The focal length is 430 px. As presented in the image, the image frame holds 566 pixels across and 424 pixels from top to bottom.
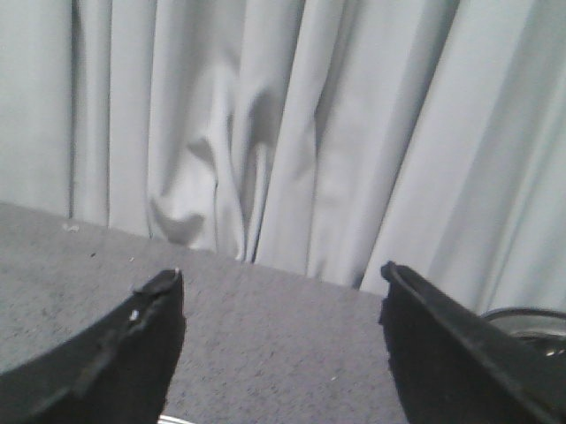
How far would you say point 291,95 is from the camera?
0.554 meters

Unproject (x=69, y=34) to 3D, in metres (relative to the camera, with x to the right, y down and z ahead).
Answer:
(-0.292, -0.219, 0.601)

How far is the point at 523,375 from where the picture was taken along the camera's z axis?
6.4cm

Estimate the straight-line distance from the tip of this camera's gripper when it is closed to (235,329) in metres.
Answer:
0.394

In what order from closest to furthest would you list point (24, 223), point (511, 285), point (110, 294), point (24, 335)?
point (24, 335) → point (110, 294) → point (511, 285) → point (24, 223)

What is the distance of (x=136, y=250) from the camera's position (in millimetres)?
627

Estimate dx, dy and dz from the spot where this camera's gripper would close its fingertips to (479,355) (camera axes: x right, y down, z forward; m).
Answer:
(0.032, -0.007, -0.046)

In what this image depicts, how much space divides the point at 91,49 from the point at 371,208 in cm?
43.3

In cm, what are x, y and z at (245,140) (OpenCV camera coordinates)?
(-5.3, -7.4, 59.9)

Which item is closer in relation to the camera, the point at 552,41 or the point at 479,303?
the point at 552,41

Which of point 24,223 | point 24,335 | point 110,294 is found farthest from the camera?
point 24,223

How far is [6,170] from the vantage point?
67.4 cm

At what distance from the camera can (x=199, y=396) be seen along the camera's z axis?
1.265ft

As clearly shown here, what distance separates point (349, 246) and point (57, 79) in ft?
1.538

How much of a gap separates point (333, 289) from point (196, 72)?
0.359 metres

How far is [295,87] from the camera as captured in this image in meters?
0.547

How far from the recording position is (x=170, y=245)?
662mm

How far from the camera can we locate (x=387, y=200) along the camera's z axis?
595 millimetres

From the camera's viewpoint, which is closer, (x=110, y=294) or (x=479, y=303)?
(x=110, y=294)

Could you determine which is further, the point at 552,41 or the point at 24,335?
the point at 552,41

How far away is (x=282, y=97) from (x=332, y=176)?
12.8cm

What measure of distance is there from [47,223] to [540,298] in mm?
700

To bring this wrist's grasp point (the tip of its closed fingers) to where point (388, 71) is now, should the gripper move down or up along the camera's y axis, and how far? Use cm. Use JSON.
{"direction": "up", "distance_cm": 18.5}

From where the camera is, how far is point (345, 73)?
57.2 centimetres

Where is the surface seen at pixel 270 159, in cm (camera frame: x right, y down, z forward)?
(-1.9, -4.9, 61.6)

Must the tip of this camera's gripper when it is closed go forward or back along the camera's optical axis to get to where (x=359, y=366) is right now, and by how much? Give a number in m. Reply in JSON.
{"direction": "forward", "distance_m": 0.351}

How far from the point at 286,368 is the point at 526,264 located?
0.354 m
